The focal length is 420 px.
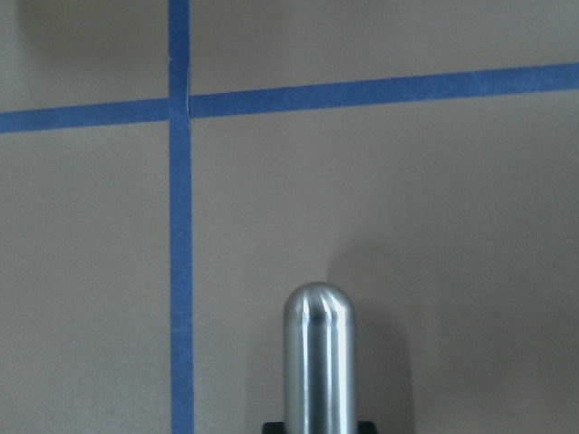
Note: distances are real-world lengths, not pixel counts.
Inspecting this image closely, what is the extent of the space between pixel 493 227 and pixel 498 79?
54 mm

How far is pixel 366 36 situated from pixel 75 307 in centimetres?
16.6

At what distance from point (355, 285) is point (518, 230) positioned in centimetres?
6.2

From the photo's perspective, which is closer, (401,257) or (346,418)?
(346,418)

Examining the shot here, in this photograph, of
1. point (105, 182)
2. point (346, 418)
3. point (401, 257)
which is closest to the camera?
point (346, 418)

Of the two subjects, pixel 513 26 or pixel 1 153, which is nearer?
pixel 513 26

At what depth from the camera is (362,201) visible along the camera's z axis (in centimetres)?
16.3

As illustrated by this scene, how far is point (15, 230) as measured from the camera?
191 millimetres

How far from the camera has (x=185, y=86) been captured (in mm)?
179

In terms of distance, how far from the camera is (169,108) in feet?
0.590

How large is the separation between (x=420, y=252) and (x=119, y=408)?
0.140 m

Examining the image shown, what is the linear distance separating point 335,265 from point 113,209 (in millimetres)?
98

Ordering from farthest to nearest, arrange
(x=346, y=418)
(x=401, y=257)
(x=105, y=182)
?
(x=105, y=182)
(x=401, y=257)
(x=346, y=418)

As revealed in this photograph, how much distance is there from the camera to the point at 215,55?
177mm

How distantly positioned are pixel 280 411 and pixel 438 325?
2.72 inches

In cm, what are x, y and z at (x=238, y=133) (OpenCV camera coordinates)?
(-2.1, -3.4, 17.3)

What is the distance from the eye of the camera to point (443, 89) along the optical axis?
0.159 metres

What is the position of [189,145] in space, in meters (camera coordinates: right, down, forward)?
(-0.042, -0.030, 0.177)

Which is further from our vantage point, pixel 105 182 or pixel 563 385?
pixel 105 182

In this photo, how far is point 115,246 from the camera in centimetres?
18.2

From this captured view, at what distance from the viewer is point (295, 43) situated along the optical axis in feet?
0.559

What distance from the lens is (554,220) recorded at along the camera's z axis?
15.0 cm

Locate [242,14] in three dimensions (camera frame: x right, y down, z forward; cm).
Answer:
(-1.9, -8.4, 17.5)
